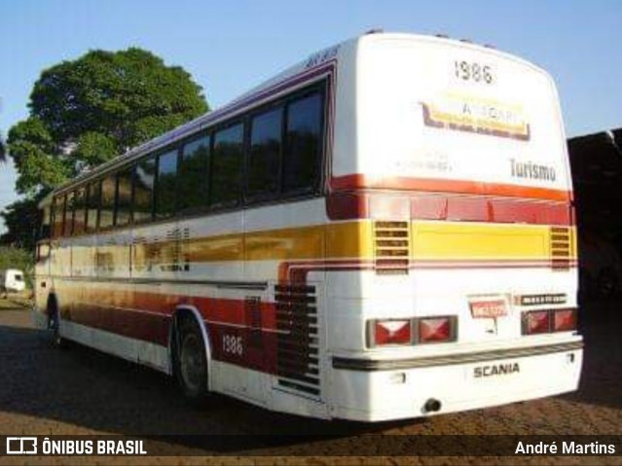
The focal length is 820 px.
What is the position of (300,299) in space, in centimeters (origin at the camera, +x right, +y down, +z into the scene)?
(-9, 54, 672)

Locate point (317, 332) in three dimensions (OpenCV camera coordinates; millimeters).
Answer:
(54, 781, 6465)

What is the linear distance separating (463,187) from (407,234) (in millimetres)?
745

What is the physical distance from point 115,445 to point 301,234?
2728 mm

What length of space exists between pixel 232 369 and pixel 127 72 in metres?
31.3

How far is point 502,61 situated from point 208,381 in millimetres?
4325

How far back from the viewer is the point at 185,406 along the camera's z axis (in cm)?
934

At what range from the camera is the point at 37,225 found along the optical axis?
736 inches

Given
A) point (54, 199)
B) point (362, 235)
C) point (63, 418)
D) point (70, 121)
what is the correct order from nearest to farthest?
point (362, 235) < point (63, 418) < point (54, 199) < point (70, 121)

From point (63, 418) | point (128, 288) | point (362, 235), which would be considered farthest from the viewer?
point (128, 288)

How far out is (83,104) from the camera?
3656 cm

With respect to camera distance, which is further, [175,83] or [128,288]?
[175,83]

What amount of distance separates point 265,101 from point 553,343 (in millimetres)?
3351

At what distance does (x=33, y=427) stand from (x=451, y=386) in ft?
14.8

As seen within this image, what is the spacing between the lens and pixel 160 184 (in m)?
10.2

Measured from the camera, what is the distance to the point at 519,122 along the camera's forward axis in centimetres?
727

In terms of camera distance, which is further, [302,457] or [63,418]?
[63,418]

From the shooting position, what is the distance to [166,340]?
389 inches

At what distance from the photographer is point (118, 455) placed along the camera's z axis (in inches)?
283

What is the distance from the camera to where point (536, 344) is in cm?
705

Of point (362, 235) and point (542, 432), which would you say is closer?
point (362, 235)

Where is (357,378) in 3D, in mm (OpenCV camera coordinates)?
(344, 1075, 6051)

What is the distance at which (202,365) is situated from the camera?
879 cm
